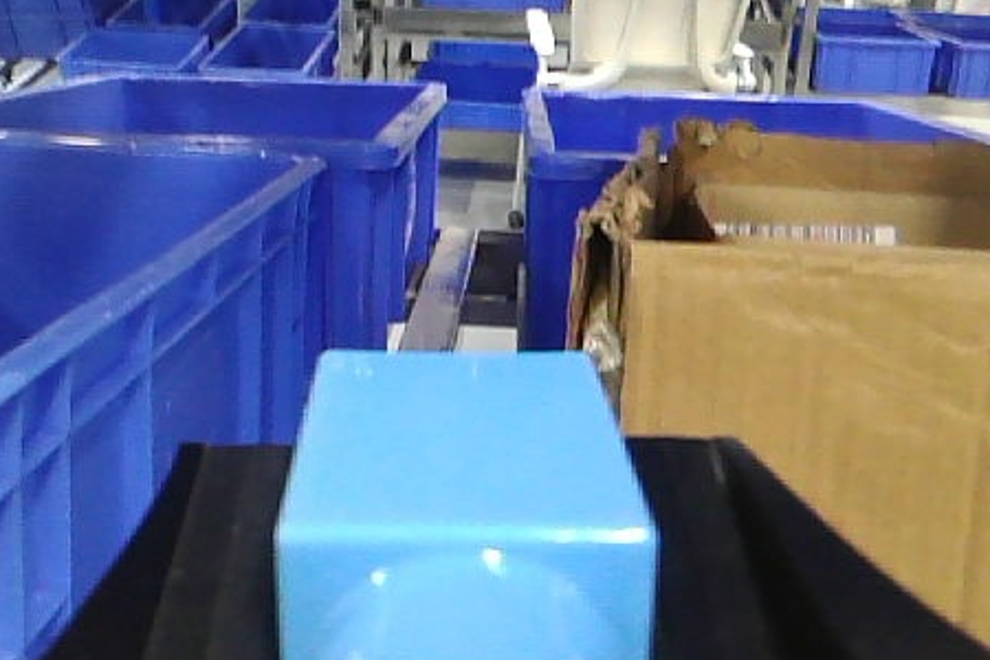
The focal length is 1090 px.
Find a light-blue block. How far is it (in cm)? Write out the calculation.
Pixel: (469, 542)
Edges: (278, 570), (654, 570)
Apparent size = 654 - 278 = 376 px
Actual size ~ 3.0 cm
Depth = focal length * actual size / apparent size = 1090 * 3.0 / 376 = 8.7 cm
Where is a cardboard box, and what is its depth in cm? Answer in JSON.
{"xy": [949, 388], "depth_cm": 32.3}
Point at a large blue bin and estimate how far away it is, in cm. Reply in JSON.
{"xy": [397, 179], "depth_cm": 67.9}
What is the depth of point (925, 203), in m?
0.575
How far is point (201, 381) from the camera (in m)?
0.434
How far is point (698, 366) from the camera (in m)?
0.335
